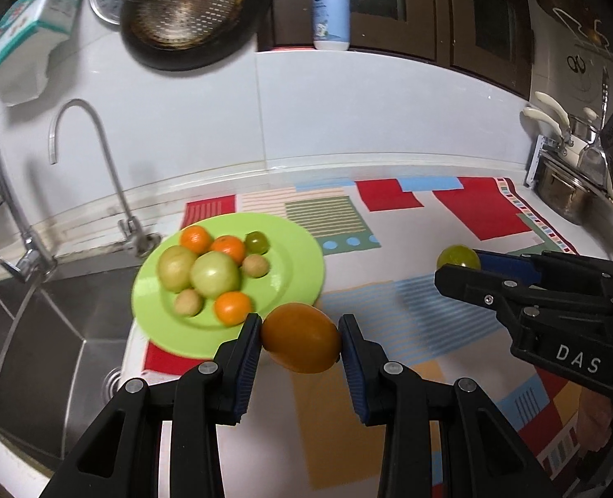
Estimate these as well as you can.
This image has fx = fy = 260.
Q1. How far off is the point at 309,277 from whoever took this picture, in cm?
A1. 25.8

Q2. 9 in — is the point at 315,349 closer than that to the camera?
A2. Yep

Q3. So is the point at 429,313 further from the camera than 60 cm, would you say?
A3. Nope

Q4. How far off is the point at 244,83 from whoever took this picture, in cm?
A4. 31.9

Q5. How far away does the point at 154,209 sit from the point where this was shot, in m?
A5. 0.396

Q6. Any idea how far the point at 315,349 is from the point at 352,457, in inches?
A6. 4.5

